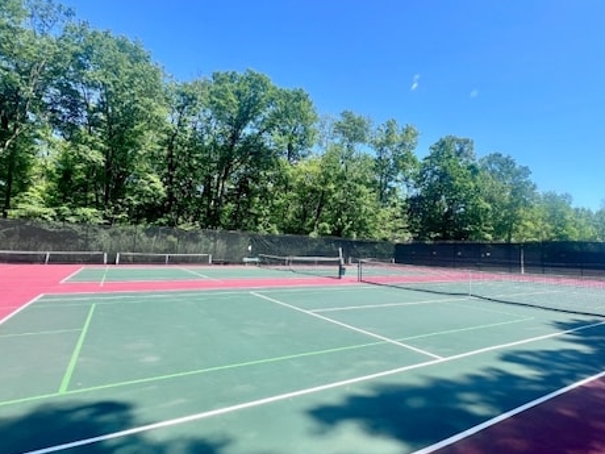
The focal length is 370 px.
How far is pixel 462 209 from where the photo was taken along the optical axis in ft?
151

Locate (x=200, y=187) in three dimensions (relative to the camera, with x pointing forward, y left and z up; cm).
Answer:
(3734, 964, 389)

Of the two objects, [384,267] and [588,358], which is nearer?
[588,358]

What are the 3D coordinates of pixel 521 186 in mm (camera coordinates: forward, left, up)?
(46813, -29599, 5521)

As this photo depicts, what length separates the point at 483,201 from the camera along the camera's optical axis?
148ft

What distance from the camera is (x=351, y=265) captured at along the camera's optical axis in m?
31.5

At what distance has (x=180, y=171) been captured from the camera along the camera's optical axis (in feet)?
118

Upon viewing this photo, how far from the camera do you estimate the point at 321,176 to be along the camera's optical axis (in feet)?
125

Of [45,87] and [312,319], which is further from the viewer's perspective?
[45,87]

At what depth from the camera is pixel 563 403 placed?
4234mm

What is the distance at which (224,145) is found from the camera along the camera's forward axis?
36.5m

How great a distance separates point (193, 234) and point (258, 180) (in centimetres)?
1195

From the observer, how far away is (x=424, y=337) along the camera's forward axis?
7.37m

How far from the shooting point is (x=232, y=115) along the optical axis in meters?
35.4

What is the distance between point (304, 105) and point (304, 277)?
22536mm

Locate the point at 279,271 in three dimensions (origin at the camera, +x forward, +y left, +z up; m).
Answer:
(23.98, 1.32, -2.81)

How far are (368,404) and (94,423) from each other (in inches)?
111

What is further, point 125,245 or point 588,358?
point 125,245

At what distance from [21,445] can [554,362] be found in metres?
6.95

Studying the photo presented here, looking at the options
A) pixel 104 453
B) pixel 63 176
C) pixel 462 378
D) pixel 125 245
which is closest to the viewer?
pixel 104 453

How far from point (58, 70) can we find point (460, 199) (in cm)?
4242

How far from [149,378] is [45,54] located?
31709mm

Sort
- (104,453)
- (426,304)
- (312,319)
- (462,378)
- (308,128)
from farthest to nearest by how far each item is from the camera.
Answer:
(308,128) > (426,304) > (312,319) > (462,378) > (104,453)
